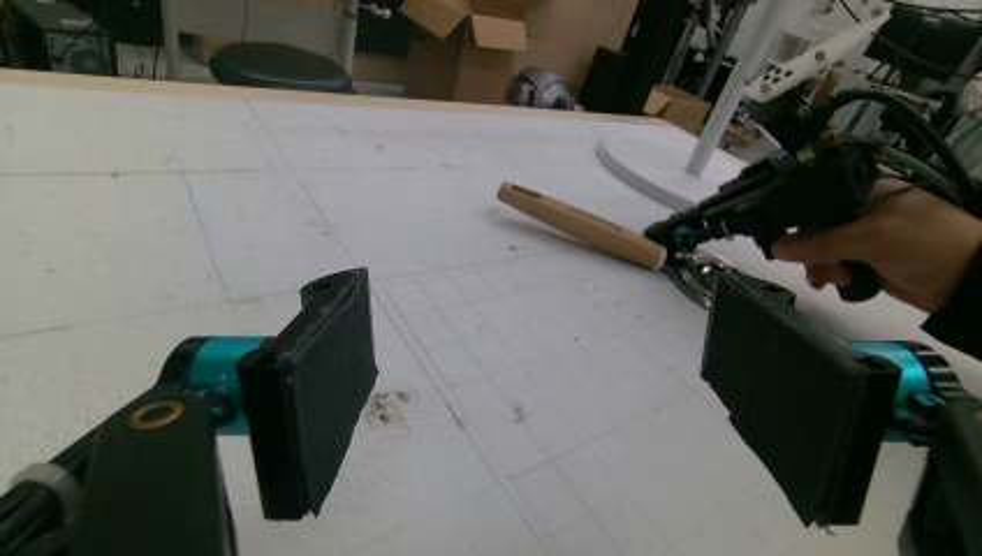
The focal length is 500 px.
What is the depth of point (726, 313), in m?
0.101
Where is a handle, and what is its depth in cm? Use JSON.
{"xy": [598, 232], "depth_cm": 34.3}
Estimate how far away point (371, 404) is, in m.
0.198
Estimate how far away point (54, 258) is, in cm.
21.8
